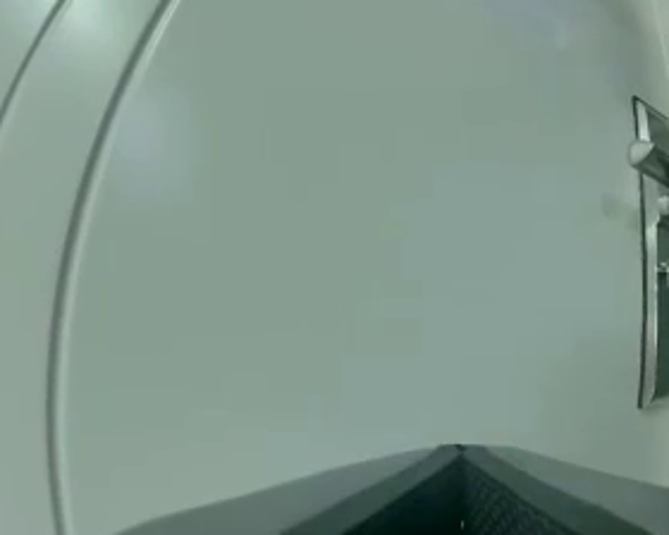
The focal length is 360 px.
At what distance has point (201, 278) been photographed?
0.683 ft

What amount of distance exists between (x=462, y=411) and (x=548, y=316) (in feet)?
0.323

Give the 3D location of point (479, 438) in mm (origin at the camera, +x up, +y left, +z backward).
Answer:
(-119, -92, -217)

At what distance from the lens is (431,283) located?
8.85 inches

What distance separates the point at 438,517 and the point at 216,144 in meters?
0.216

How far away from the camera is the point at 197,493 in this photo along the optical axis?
194mm

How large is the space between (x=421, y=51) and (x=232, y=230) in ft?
0.607

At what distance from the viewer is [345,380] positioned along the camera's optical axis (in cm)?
21.2

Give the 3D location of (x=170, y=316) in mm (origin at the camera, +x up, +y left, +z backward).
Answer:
(-26, 91, -204)

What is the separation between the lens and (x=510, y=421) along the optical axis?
0.220m

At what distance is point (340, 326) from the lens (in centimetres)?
21.5

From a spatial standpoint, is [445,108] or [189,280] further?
[445,108]

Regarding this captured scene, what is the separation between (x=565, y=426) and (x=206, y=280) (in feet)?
0.889

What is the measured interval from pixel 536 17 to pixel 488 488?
385 millimetres

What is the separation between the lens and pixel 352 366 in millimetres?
213

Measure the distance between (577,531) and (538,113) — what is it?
11.89 inches

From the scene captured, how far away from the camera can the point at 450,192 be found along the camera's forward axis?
0.234 m

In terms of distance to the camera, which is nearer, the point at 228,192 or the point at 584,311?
the point at 228,192

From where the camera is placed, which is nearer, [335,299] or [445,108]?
[335,299]

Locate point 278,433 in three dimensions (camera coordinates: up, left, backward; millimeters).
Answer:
(-94, 36, -204)

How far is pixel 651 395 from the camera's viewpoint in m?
0.232
